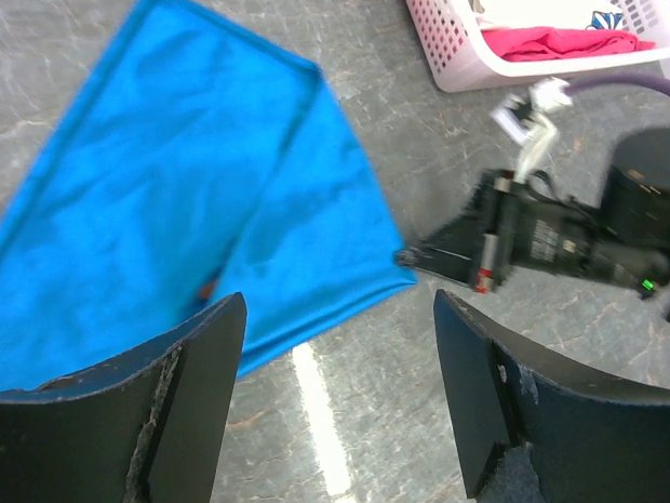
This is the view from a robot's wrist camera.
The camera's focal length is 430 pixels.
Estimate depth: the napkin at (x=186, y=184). ~35.1cm
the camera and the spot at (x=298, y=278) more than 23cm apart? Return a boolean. true
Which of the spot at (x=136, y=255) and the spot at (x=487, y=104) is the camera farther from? the spot at (x=487, y=104)
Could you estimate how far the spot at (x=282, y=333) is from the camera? ~35.5cm
